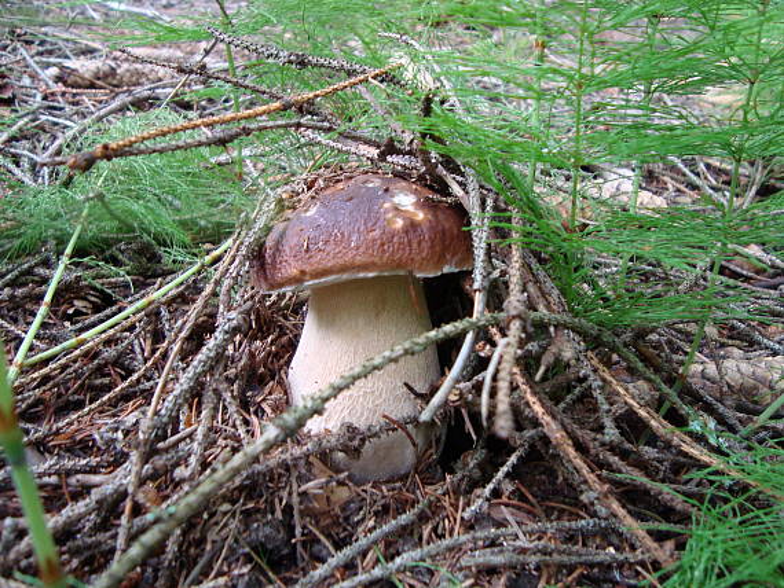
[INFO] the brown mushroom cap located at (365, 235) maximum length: 82 millimeters
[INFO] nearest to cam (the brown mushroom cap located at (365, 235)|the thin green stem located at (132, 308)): The brown mushroom cap
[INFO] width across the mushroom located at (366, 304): 89 millimeters
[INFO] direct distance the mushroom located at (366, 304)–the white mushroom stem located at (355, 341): 17 millimeters
